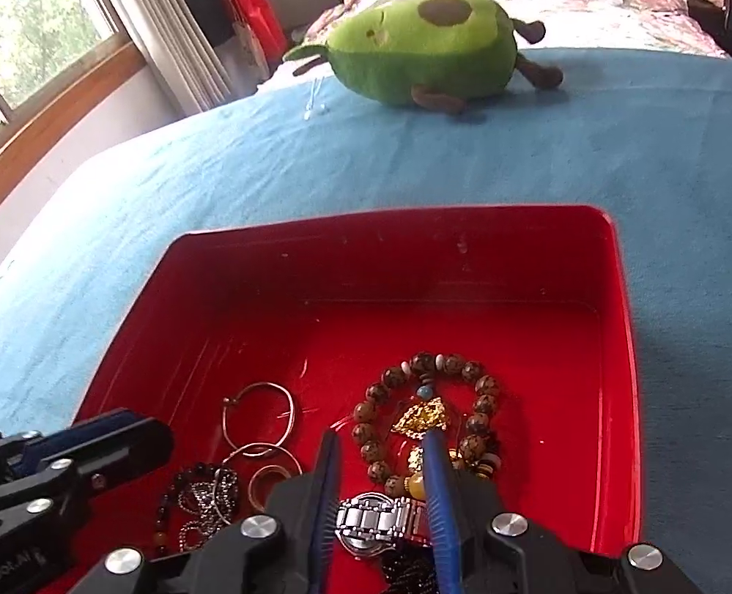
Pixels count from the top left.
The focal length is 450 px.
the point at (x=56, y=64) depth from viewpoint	129.0 cm
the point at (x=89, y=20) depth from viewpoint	139.6 cm
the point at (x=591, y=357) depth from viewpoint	19.8 cm
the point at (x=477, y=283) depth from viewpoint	22.6 cm
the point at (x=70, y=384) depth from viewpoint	31.3 cm
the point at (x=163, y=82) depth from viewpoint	165.3 cm
